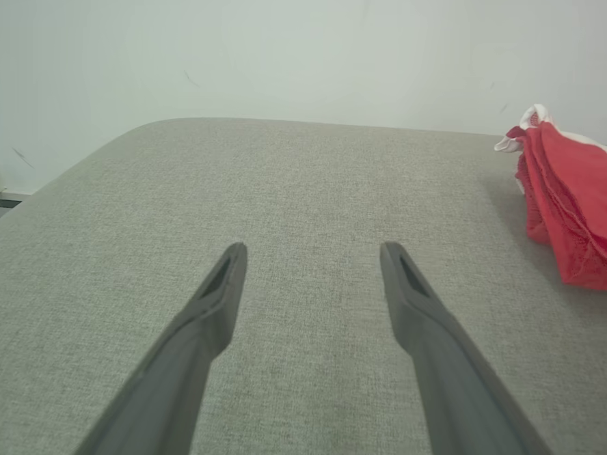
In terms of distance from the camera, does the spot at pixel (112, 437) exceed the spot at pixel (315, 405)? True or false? false
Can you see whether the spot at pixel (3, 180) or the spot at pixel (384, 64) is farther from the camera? the spot at pixel (3, 180)
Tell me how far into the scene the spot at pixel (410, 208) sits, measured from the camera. ~0.278 m
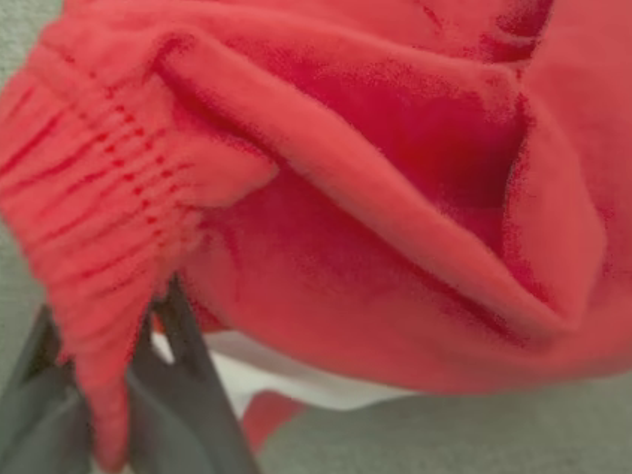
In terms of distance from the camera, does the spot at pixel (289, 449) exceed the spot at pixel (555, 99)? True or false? false
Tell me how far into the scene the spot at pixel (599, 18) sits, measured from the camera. ~0.210 m
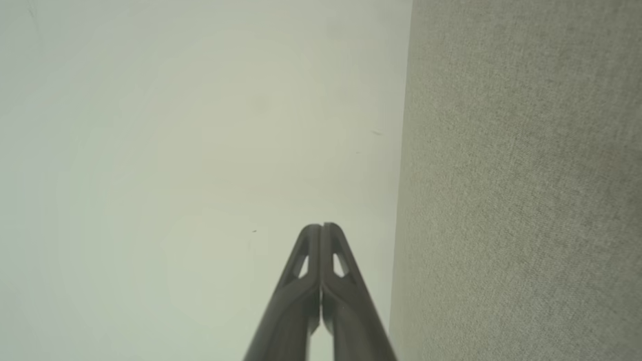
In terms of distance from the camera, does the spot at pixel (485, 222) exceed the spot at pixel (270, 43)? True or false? false
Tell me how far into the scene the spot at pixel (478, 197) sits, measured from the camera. ~0.236 m
